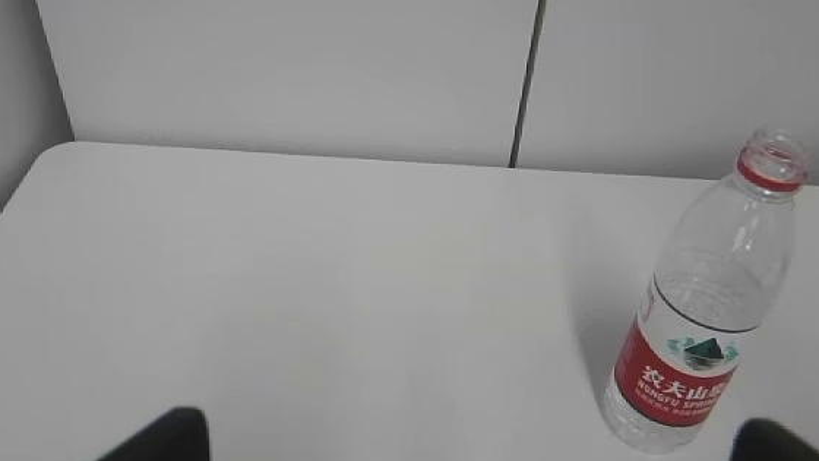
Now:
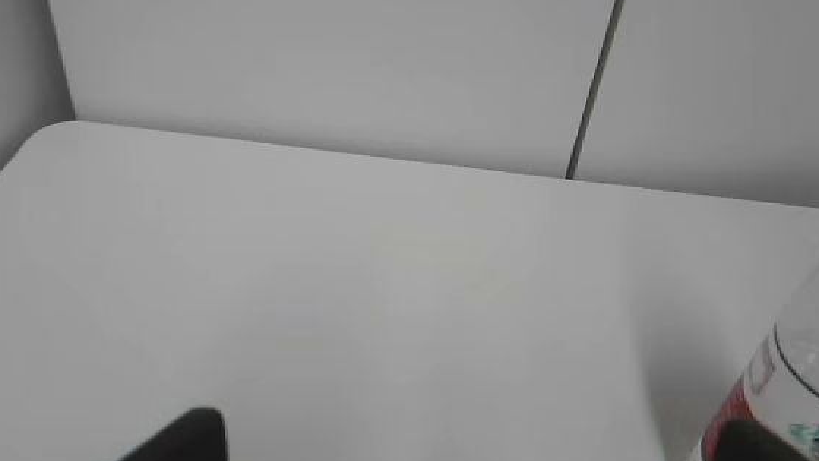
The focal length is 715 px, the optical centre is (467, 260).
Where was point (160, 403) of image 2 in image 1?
[242, 354]
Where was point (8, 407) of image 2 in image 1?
[125, 358]
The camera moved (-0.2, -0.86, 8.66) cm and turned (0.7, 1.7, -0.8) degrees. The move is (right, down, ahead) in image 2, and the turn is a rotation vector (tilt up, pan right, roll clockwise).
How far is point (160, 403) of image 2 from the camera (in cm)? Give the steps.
Match in image 1: (242, 354)
Lens distortion: small
Corrected for the turn = (242, 354) rotated by (-0.7, -1.7, 0.8) degrees = (217, 361)
Shift in x = 217 − 160 = 57 px
Pixels from centre = 217 − 467 = -250 px
Depth = (focal length × move right − pixels from centre × move ahead) / shift = (715 × (-0.2) − (-250) × 8.66) / 57 = (-143 − (-2165)) / 57 = 2022 / 57 = 35.5 cm
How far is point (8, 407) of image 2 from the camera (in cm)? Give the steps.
Match in image 1: (125, 358)
Lens distortion: small
Corrected for the turn = (125, 358) rotated by (-0.7, -1.7, 0.8) degrees = (96, 363)
Shift in x = 96 − 8 = 88 px
Pixels from centre = 96 − 467 = -371 px
Depth = (focal length × move right − pixels from centre × move ahead) / shift = (715 × (-0.2) − (-371) × 8.66) / 88 = (-143 − (-3212.86)) / 88 = 3069.86 / 88 = 34.9 cm
